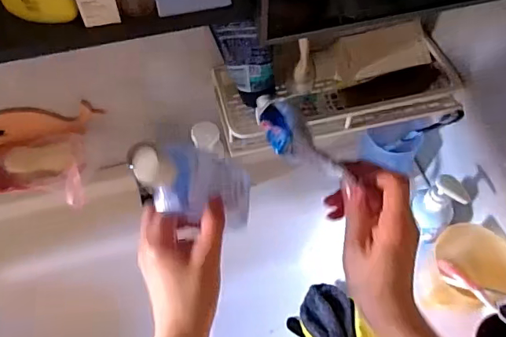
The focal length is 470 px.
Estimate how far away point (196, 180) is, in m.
0.41
